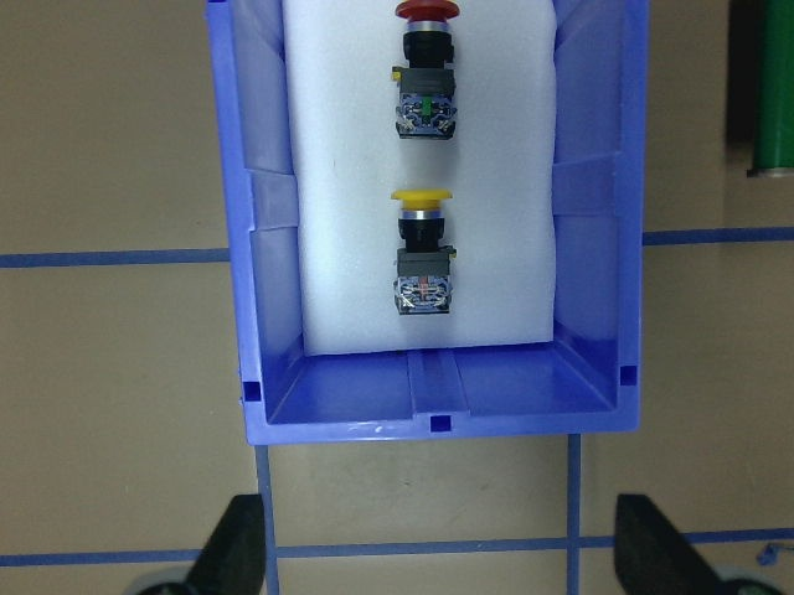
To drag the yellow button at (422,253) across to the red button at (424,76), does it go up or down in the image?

up

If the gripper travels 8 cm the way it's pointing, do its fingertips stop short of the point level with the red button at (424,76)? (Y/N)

Y

